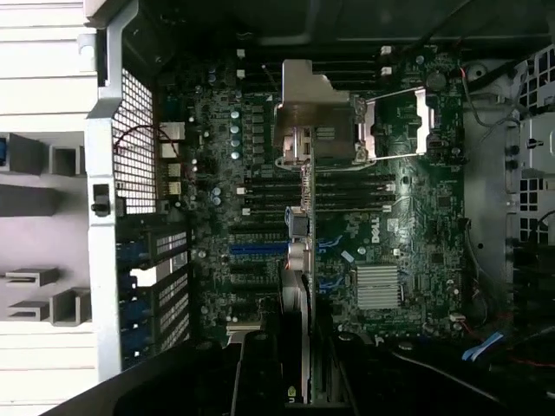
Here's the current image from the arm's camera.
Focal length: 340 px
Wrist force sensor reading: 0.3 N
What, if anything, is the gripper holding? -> A thin circuit board
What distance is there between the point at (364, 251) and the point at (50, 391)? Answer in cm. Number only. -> 38.1
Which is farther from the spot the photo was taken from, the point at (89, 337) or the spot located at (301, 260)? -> point at (89, 337)
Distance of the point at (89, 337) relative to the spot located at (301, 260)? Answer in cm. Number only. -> 33.6
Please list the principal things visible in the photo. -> An open computer case, a green motherboard, memory slots, a finned heat sink, cables, and a dark gripper holding a thin board are visible.
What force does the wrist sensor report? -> The wrist sensor reports a force of 0.3 N.
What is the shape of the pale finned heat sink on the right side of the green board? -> Roughly square
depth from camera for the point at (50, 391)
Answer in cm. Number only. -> 37.9
